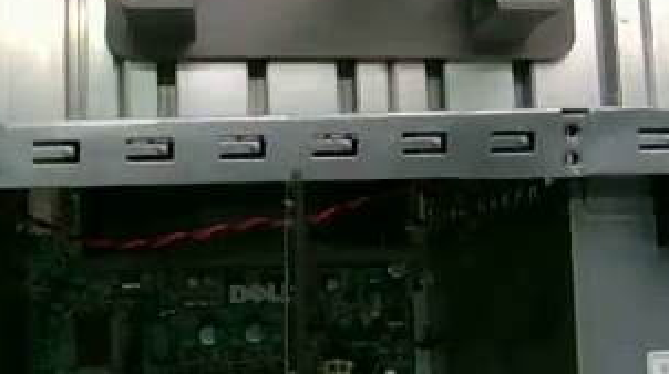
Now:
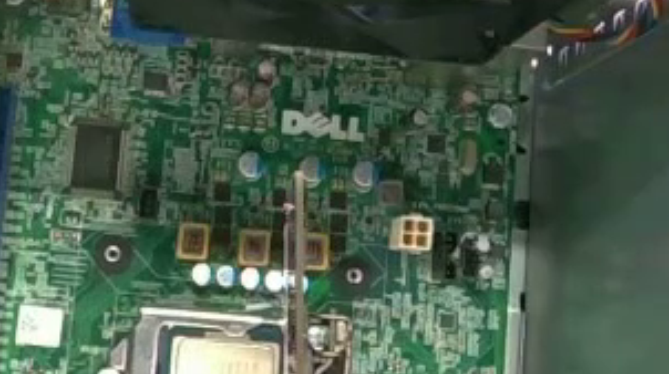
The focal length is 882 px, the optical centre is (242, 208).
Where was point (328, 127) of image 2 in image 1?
[266, 293]
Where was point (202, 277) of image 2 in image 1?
out of view
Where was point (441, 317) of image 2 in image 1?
out of view
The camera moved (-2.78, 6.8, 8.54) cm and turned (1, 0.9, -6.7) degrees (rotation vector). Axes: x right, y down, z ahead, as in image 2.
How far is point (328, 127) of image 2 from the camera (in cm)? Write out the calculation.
Same point in image 1: (266, 293)
Lens distortion: small
With the camera's turn undone = (266, 293) rotated by (-1, -0.9, 6.7) degrees = (241, 310)
Parallax in y = 310 - 127 = 183 px
Pixels from centre = 310 - 208 = 102 px
Depth = (focal length * move down - pixels from centre * move ahead) / parallax = (882 * 6.8 - 102 * 8.54) / 183 = (5997.6 - 871.08) / 183 = 5126.52 / 183 = 28.0 cm
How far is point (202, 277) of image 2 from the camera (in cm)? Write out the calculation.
Same point in image 1: out of view, so can't triangulate
Estimated depth ≈ 26.2 cm
